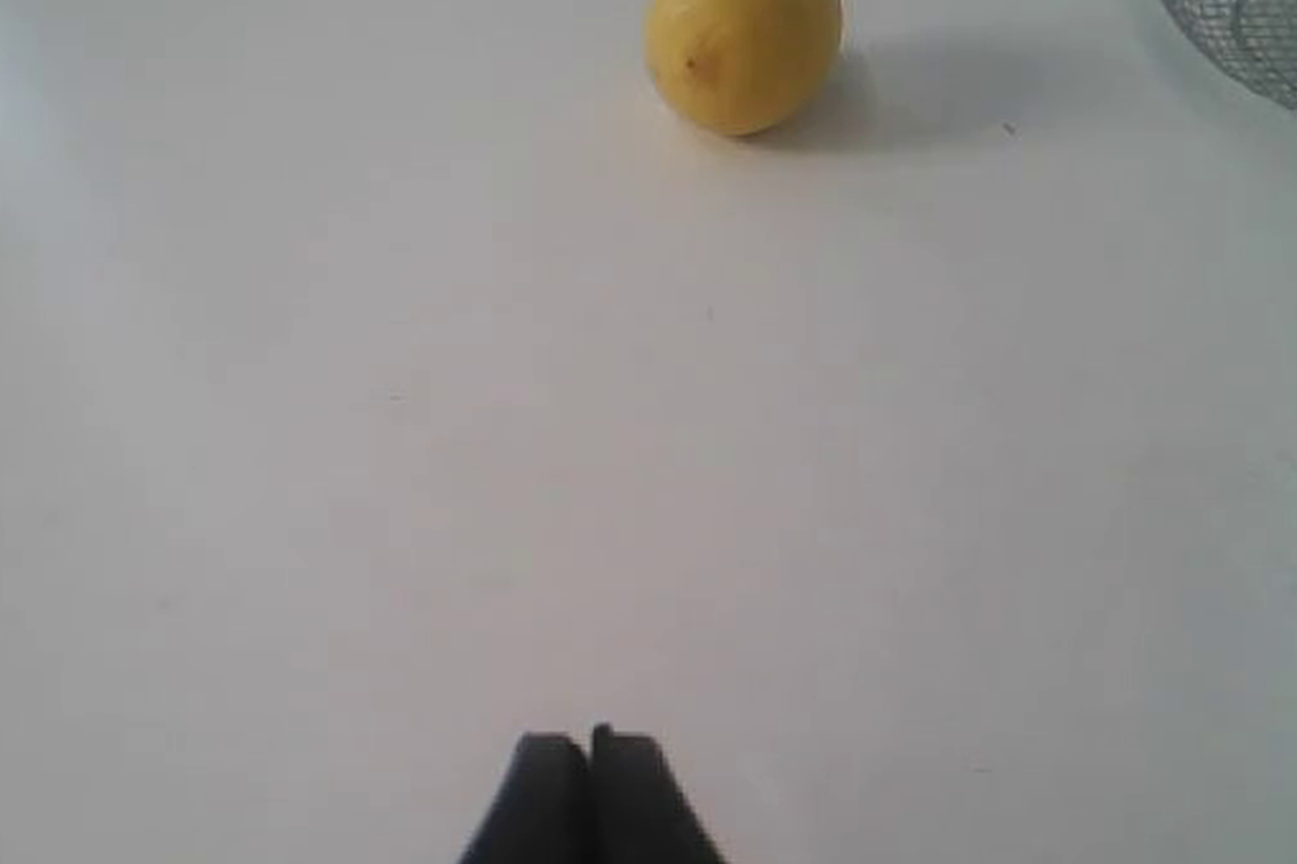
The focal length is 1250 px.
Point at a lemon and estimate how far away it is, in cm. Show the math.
Location: (745, 31)
Endpoints: (645, 36), (842, 36)
Span in the image = 842 - 645 = 197 px
Real span ~ 5.8 cm
Distance = focal length * real span / span in the image = 1250 * 5.8 / 197 = 36.8 cm
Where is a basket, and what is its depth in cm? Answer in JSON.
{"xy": [1282, 11], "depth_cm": 35.1}
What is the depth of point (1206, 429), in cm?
29.8
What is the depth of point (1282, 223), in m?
0.346
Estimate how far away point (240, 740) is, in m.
0.259
